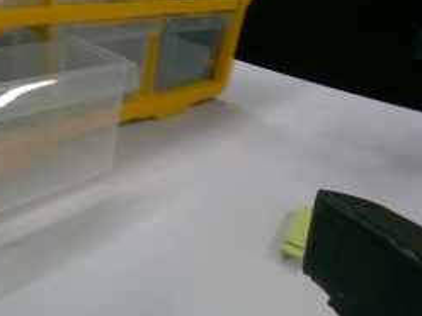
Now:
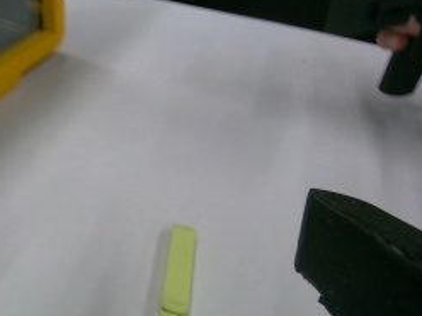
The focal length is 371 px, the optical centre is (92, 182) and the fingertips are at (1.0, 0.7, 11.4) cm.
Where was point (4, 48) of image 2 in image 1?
[183, 84]
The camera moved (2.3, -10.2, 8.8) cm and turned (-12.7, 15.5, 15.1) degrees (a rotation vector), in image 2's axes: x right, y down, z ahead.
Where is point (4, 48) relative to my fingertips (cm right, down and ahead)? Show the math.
In image 1: (183, 84)
Lens distortion: small
With the camera's turn undone = (183, 84) rotated by (12.7, -15.5, -15.1) degrees = (43, -16)
Shift in y = -16 - 48 = -64 px
Pixels from centre = -16 - 182 = -198 px
Depth = (focal length * move down - pixels from centre * move ahead) / shift = (371 * (-10.2) - (-198) * 8.8) / (-64) = (-3784.2 - (-1742.4)) / (-64) = -2041.8 / (-64) = 31.9 cm
Right of the camera = (x - centre x) * depth / focal length = (4 - 92) * 31.9 / 371 = -7.6 cm
Down from the camera = (y - centre y) * depth / focal length = (48 - 182) * 31.9 / 371 = -11.5 cm
From the fingertips = (right, down, depth) - fingertips = (-7.6, -11.5, 31.9) - (1.0, 0.7, 11.4) = (-8.6, -12.2, 20.5) cm
Between the fingers? no
